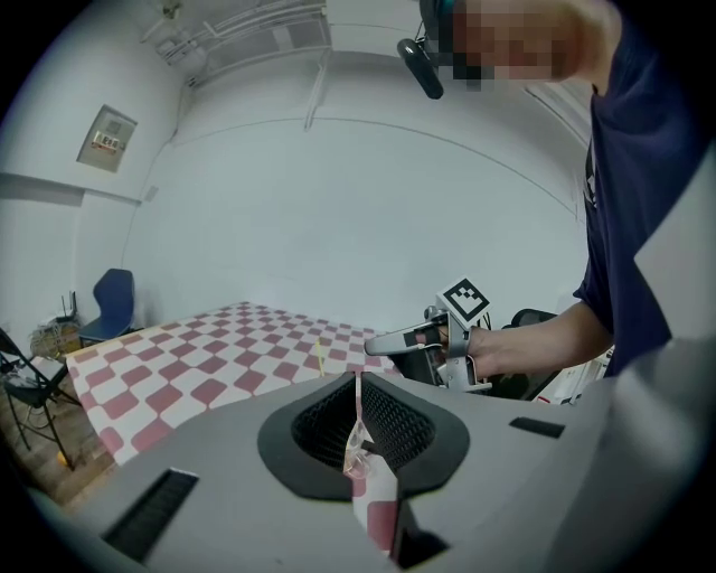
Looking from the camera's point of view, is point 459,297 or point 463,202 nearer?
point 459,297

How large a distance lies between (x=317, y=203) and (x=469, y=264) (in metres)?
1.038

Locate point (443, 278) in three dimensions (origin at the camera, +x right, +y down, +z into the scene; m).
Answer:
(0.536, -0.058, 0.981)

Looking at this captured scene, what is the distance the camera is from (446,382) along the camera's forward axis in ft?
0.631

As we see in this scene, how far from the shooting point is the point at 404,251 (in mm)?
972

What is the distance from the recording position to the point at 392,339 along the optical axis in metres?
0.228

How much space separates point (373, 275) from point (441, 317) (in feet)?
2.577

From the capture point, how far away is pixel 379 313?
3.329 feet

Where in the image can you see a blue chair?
[113, 304]

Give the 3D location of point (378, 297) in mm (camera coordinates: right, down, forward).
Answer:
(128, 59, 1004)

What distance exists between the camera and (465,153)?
0.889 meters

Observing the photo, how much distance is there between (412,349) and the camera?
21.4 centimetres

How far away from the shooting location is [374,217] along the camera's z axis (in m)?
0.958

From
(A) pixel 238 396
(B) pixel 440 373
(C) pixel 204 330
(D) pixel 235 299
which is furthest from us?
(D) pixel 235 299

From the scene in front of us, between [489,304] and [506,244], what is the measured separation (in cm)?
118.8

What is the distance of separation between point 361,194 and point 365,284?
1.818 ft

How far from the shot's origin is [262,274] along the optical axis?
1.019 m

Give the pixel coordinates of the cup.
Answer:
[359, 457]

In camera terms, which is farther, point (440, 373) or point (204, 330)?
point (204, 330)
